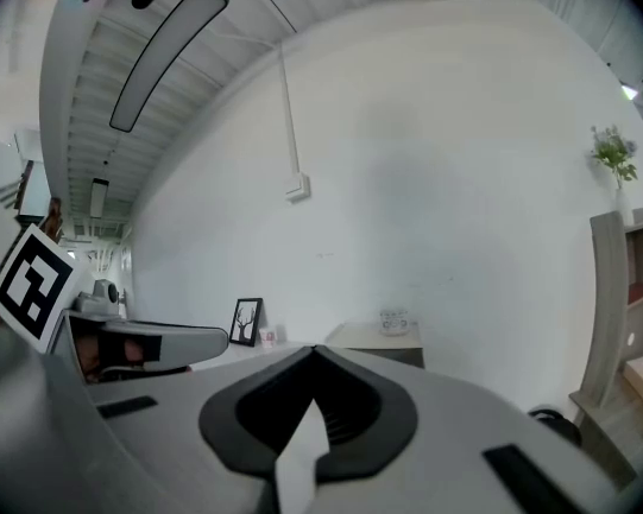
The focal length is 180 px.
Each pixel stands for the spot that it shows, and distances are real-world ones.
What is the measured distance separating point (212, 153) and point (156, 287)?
1.37m

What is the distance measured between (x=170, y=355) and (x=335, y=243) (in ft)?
1.72

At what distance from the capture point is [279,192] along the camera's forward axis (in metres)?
0.69

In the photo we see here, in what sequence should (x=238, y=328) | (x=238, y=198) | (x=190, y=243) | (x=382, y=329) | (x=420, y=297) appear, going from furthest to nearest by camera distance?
(x=190, y=243) > (x=238, y=198) > (x=238, y=328) > (x=420, y=297) > (x=382, y=329)

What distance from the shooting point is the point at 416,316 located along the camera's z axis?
1.553 feet

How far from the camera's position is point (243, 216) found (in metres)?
0.77

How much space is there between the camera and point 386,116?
0.51 meters

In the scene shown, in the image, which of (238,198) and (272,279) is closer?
(272,279)

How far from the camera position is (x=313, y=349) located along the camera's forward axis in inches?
4.05

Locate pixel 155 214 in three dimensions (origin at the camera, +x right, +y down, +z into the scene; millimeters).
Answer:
(-1711, -443, 1405)

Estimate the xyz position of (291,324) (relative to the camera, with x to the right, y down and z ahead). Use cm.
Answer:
(-11.1, 25.7, 65.0)

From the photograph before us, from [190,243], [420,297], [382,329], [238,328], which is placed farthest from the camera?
[190,243]

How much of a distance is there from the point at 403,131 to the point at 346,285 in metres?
0.54

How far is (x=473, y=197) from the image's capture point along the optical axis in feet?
1.34

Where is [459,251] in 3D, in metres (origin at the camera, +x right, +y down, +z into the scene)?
(0.380, -0.016, 0.429)

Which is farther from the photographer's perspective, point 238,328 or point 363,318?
point 238,328

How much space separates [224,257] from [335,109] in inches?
32.90

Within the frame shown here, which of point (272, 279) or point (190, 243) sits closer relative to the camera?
point (272, 279)

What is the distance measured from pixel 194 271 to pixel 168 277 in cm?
50.5

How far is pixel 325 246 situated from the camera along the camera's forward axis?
1.966 feet

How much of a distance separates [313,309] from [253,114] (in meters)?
1.04

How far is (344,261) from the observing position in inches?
22.47

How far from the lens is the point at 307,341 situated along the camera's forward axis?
620 millimetres
